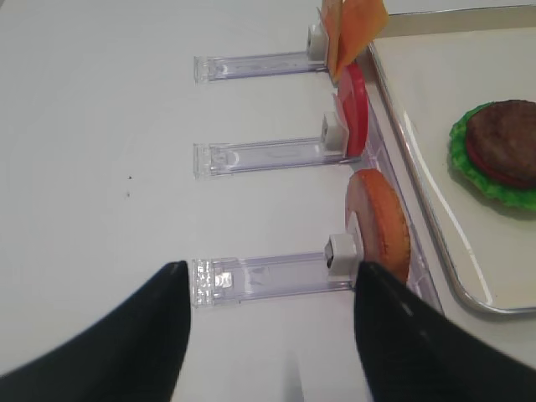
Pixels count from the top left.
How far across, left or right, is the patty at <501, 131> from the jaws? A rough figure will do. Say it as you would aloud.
twenty centimetres right
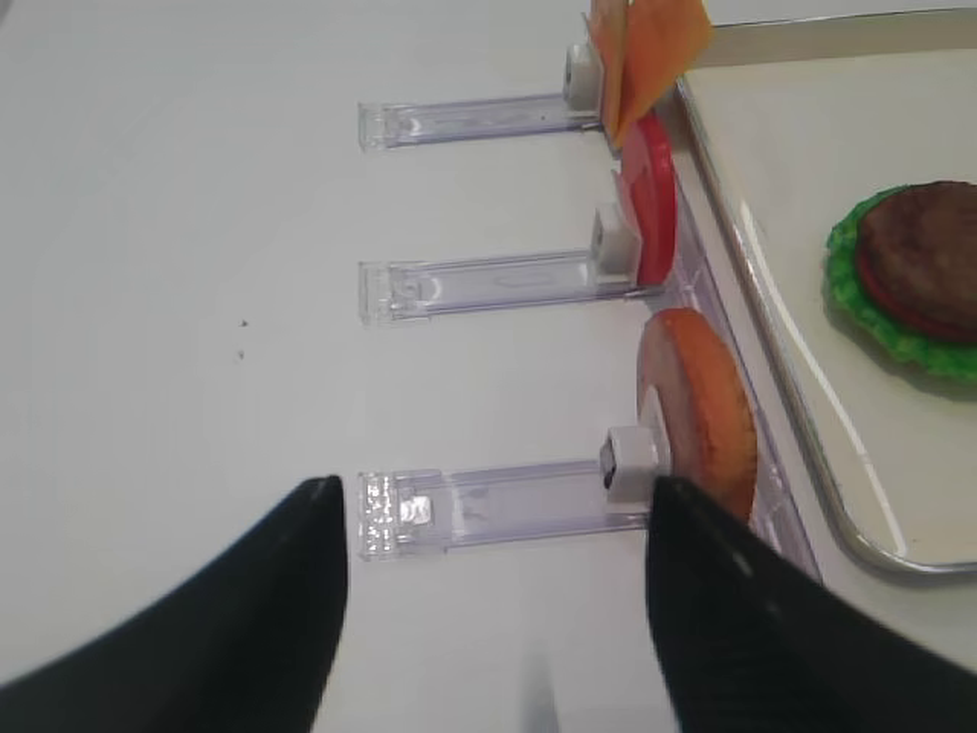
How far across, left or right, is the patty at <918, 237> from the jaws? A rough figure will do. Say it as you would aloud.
twenty centimetres right
